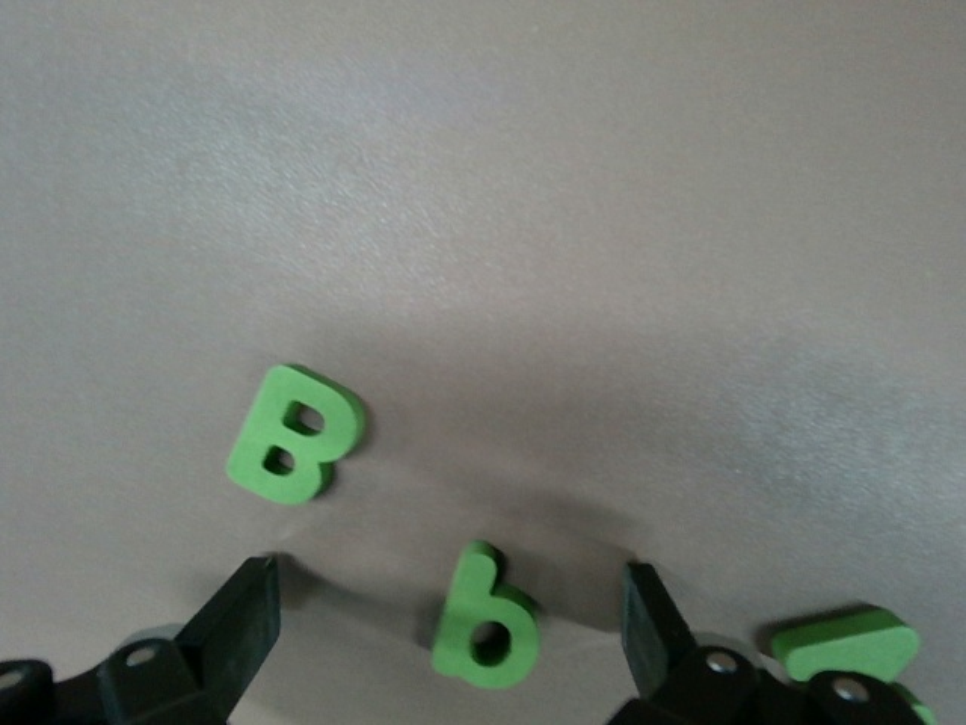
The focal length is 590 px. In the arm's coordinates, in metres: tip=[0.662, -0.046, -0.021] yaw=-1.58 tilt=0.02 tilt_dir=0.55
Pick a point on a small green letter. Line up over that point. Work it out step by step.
Small green letter: pixel (488, 635)
Going straight down, the gripper lands at: (451, 590)
Gap right in the image ≈ 0.011 m
Gap up in the image ≈ -0.005 m
Image right, in the arm's axes = (cos(yaw), sin(yaw)) = (cos(-1.58), sin(-1.58)) = (-0.009, -1.000)
Image up, in the arm's axes = (-sin(yaw), cos(yaw)) = (1.000, -0.009)
Move = gap right * image right + gap up * image up = 0.011 * (-0.009, -1.000) + (-0.005) * (1.000, -0.009) = (-0.005, -0.011) m
New position = tip + move = (0.662, -0.046) + (-0.005, -0.011) = (0.657, -0.057) m
Length of the move = sqrt((-0.005)^2 + (-0.011)^2) = 0.012 m
Lined up before the move (within 0.02 m)? 0.012 < 0.02, so yes
